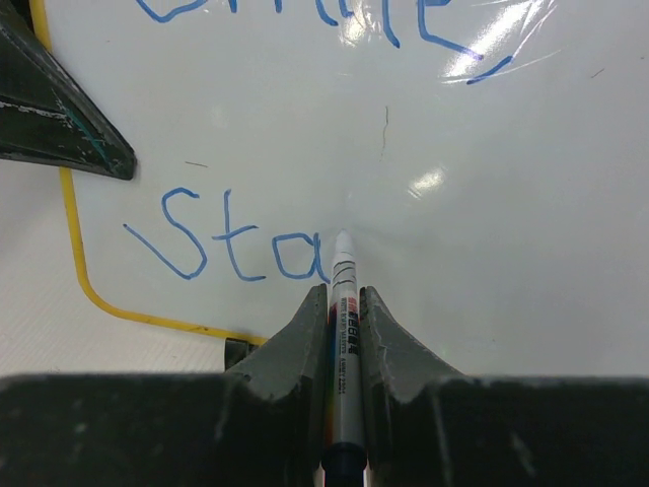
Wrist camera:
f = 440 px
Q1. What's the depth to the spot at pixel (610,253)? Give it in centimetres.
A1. 20.7 centimetres

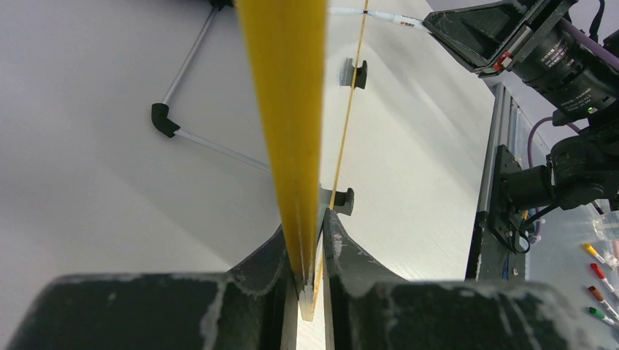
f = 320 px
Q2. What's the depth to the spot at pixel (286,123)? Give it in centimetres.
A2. 5.1 centimetres

